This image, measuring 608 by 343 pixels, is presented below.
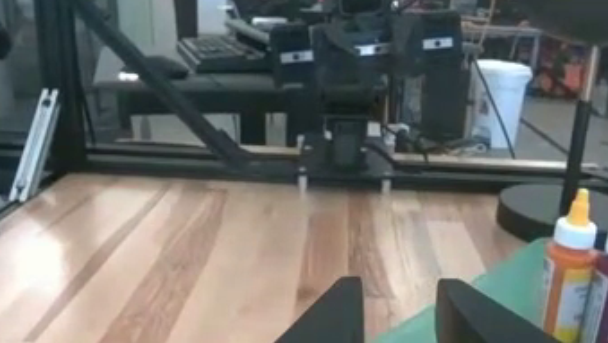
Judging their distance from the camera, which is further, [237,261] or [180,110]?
[180,110]

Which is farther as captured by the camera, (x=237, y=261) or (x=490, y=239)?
(x=490, y=239)

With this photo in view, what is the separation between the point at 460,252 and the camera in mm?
579

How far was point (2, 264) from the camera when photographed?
0.527m

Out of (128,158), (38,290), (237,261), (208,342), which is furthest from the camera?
(128,158)

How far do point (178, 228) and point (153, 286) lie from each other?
4.93 inches

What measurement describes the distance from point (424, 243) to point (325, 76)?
0.198 m

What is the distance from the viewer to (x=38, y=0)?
711 mm

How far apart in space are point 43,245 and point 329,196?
12.60 inches

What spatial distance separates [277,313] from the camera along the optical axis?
45.9 cm

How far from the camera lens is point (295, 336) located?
79 millimetres

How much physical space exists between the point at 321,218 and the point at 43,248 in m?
0.281

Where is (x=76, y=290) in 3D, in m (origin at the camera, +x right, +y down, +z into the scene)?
(-0.186, 0.098, 0.488)

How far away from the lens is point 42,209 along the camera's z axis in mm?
656

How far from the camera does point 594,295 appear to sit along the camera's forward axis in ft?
1.278

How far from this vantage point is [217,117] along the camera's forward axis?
43.95 inches

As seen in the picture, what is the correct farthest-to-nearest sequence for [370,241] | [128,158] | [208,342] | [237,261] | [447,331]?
[128,158]
[370,241]
[237,261]
[208,342]
[447,331]

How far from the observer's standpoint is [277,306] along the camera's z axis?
47.1 centimetres

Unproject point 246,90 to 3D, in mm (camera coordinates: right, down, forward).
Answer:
(-104, -148, 1102)

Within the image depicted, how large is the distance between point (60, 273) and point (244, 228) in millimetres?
185

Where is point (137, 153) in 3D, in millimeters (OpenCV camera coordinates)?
(-226, -23, 816)

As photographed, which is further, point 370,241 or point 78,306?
point 370,241

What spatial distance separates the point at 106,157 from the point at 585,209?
61.2 cm
